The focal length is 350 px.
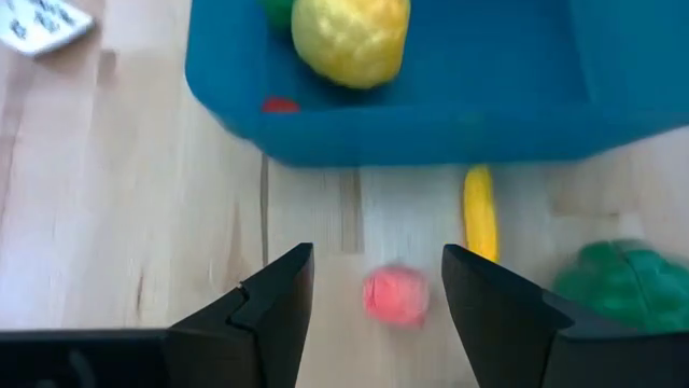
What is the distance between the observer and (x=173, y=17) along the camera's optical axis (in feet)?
0.671

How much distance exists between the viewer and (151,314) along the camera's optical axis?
16.0 centimetres

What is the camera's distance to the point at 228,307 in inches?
2.59

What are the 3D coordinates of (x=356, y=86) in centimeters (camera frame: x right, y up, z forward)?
(0.5, 5.5, 17.2)

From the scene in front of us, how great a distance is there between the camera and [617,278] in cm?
13.2

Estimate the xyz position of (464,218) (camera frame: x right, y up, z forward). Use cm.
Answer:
(5.8, -1.0, 17.2)

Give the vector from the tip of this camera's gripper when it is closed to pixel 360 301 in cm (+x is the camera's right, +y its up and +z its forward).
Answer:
(-0.4, -2.9, 5.2)

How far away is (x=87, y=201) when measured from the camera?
0.172 meters

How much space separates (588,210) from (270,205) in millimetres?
161

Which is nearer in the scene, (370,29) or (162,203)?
(370,29)

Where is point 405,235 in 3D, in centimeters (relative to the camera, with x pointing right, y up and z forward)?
(2.8, -1.8, 17.0)

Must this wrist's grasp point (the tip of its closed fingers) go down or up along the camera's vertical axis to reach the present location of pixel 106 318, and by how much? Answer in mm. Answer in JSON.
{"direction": "down", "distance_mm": 36}

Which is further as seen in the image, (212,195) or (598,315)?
(212,195)

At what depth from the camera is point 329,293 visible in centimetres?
16.3

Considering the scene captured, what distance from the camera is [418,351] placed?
0.518 ft

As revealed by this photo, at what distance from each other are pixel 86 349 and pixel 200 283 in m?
0.138

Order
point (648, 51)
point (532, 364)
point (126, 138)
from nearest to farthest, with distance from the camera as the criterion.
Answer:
point (532, 364) < point (648, 51) < point (126, 138)

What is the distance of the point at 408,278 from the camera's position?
0.155 meters

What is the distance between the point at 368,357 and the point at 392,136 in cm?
9.9

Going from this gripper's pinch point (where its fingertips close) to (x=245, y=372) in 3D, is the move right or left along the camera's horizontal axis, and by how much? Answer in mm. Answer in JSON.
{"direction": "left", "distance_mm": 26}

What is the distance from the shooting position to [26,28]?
0.196m

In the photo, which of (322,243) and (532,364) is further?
(322,243)

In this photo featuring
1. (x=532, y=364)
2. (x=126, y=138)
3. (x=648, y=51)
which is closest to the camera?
(x=532, y=364)

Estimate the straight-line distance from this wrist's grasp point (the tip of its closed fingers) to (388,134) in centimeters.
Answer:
4.9

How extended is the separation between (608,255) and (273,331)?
144mm

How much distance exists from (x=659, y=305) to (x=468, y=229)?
0.072 metres

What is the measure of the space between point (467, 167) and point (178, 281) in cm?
15.3
